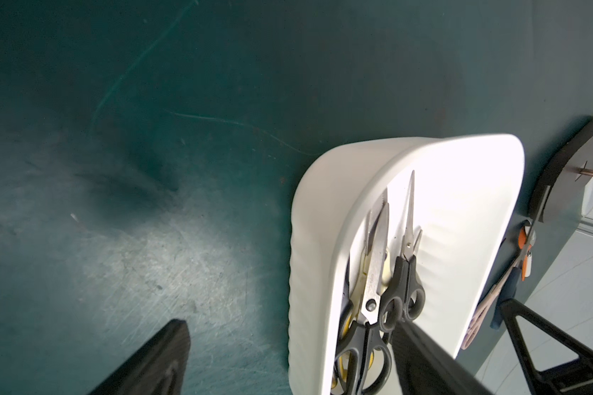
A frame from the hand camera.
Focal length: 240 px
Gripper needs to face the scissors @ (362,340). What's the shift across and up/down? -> The move is 5.8cm right and 9.8cm down.
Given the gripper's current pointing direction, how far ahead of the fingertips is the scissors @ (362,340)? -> 6.6cm forward.
